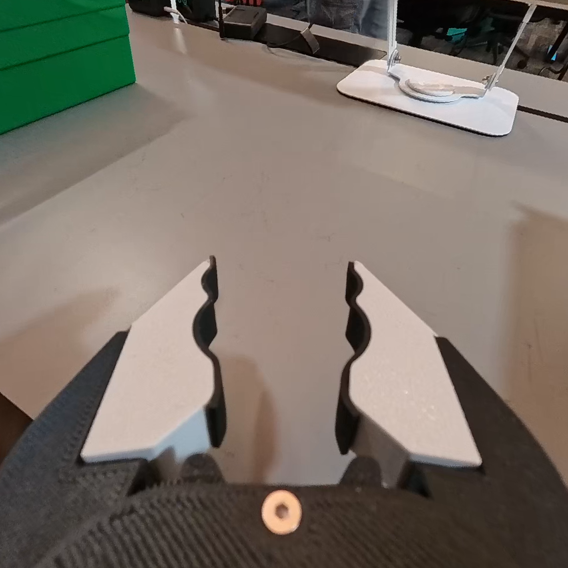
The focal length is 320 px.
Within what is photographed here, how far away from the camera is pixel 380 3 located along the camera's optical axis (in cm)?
123.4

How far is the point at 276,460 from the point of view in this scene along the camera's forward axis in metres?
0.152

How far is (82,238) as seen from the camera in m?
0.237

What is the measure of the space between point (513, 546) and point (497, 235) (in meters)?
0.273

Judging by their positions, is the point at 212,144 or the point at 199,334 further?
the point at 212,144

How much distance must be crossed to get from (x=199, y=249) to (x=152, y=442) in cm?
18.7

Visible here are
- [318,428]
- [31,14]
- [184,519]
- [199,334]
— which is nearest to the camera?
[184,519]

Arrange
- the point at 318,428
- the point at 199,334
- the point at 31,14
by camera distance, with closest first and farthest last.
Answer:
the point at 199,334, the point at 318,428, the point at 31,14

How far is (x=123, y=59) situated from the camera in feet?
1.276

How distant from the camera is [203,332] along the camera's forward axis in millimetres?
100

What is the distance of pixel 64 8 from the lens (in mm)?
314

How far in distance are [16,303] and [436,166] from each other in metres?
0.374

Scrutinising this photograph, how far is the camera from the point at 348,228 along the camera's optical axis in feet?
0.866

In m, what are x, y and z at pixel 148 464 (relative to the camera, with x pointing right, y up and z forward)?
(-0.026, -0.035, 0.061)

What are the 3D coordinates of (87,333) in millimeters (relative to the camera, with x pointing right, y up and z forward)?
(-116, -30, 188)

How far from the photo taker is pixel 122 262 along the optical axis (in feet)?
0.738

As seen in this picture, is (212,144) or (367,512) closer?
(367,512)

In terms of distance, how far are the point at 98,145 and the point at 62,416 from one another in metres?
0.329

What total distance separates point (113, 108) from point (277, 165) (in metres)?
0.212

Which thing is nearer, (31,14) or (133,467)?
(133,467)

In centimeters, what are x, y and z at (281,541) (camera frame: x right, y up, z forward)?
(0.0, -3.8, 4.6)

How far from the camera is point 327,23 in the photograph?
1327 millimetres

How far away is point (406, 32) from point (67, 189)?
276.4 cm
